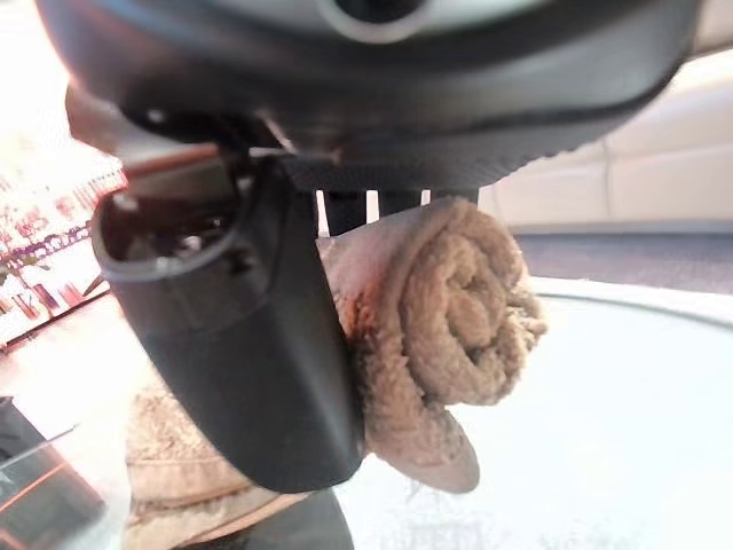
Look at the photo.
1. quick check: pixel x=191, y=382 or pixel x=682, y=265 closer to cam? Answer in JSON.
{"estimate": "pixel x=191, y=382"}
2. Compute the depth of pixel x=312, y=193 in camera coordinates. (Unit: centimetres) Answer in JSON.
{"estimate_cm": 7.7}
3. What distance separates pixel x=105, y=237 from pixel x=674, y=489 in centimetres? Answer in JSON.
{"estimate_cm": 20.5}
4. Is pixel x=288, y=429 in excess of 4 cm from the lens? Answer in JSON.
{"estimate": true}
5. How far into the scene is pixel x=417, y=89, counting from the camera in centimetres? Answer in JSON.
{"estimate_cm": 5.1}
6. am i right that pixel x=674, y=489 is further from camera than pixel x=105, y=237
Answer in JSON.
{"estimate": true}
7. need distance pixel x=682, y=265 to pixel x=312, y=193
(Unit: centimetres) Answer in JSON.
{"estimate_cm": 90.4}
